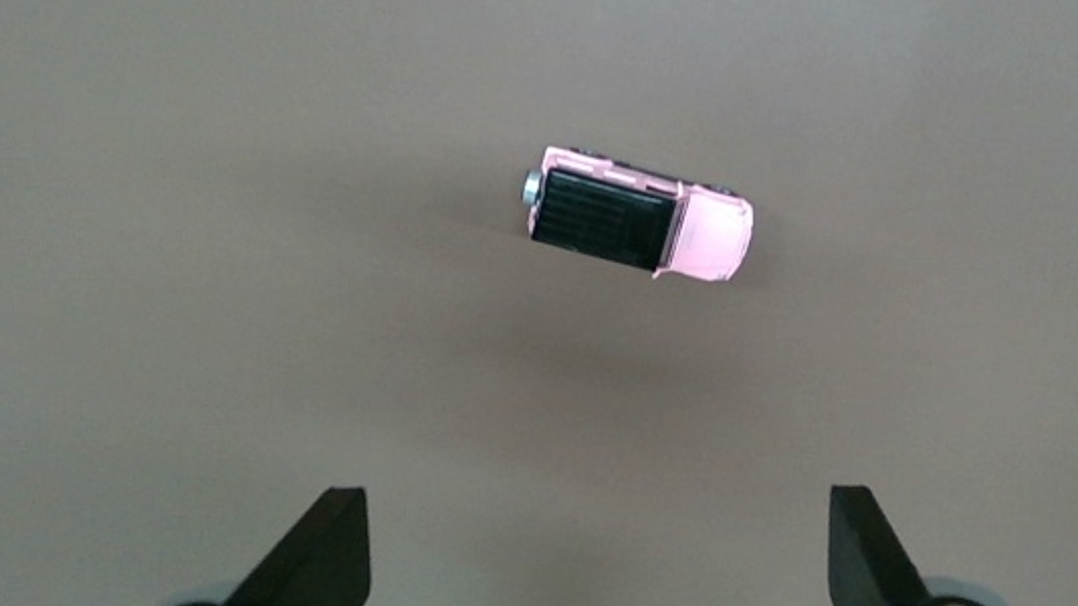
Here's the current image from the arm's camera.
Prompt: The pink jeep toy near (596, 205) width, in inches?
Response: 2.0 in

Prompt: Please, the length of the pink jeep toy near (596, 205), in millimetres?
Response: 130 mm

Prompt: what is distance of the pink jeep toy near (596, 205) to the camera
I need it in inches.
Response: 16.8 in

